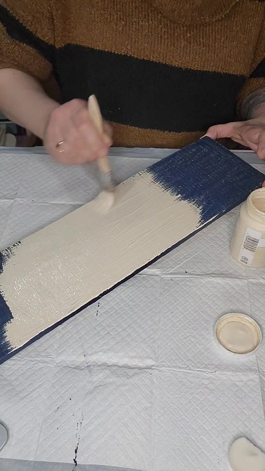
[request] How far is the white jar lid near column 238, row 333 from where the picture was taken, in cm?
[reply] About 87 cm.
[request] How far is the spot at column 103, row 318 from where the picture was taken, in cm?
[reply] About 88 cm.
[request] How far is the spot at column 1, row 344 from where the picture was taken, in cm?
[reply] About 84 cm.
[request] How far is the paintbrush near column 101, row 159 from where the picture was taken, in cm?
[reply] About 94 cm.
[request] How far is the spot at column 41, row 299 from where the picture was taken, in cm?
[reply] About 88 cm.
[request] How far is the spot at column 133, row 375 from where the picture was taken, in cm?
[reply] About 84 cm.
